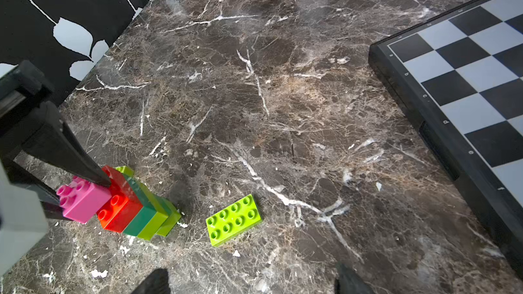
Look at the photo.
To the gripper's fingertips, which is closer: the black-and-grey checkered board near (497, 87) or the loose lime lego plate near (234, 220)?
the loose lime lego plate
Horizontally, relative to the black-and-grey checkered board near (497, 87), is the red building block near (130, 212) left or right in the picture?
left
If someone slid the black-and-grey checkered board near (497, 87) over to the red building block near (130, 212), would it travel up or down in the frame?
down
